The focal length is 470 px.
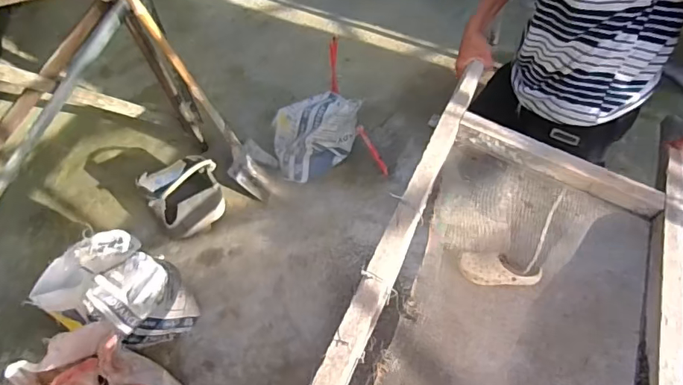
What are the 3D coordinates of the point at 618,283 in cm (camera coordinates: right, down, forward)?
(93.9, 30.7, 159.5)

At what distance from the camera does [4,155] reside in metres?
2.036

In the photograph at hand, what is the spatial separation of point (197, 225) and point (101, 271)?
1.718 ft

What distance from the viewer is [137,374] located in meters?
1.255

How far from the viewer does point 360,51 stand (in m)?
2.805

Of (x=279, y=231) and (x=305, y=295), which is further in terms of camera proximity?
(x=279, y=231)

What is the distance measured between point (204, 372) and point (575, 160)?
127.0 cm

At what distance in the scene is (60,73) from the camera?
6.151 feet

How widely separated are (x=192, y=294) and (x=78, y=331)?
1.845ft

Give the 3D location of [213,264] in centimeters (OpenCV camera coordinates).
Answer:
(-48.8, 27.5, 179.6)

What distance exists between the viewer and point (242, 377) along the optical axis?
1503mm

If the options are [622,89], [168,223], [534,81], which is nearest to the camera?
[622,89]

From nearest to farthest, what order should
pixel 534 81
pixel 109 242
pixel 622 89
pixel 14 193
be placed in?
pixel 622 89 < pixel 534 81 < pixel 109 242 < pixel 14 193

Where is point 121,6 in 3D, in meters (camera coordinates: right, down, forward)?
(-0.786, -0.666, 1.684)

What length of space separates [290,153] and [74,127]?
1.252 m

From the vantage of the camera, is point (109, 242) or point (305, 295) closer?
point (109, 242)

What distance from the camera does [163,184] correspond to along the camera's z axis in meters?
1.878

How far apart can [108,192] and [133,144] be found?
26.1 centimetres

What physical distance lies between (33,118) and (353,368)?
1.772 meters

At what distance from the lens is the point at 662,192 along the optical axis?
98.5cm

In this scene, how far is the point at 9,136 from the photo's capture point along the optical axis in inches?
76.82

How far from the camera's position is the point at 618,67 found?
3.079ft

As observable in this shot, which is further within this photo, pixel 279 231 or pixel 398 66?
pixel 398 66
